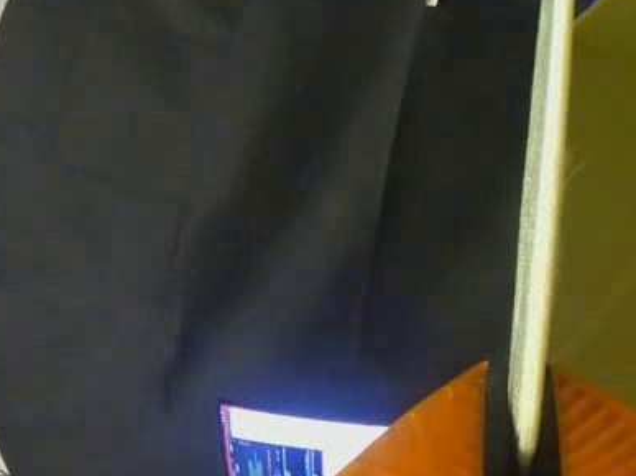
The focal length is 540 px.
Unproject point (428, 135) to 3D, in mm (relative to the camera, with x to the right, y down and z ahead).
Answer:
(195, -211, 938)

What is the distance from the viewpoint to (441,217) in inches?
37.31

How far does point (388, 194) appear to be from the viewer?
96.4cm

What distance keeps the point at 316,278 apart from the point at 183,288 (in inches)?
10.81

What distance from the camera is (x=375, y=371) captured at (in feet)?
3.280

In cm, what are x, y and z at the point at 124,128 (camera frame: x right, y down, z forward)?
(-41.8, -22.9, 105.9)

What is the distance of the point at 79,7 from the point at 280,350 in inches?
37.38

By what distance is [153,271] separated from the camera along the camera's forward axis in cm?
106.5

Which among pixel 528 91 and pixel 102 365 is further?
pixel 102 365

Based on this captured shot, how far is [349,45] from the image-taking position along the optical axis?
3.134 feet

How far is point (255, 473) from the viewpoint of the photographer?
947mm

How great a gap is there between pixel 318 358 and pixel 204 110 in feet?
1.876

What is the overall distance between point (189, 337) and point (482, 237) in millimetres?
619

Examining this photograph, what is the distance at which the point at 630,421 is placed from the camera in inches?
3.85

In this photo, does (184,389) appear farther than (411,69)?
Yes

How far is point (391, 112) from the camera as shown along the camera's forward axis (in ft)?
3.116

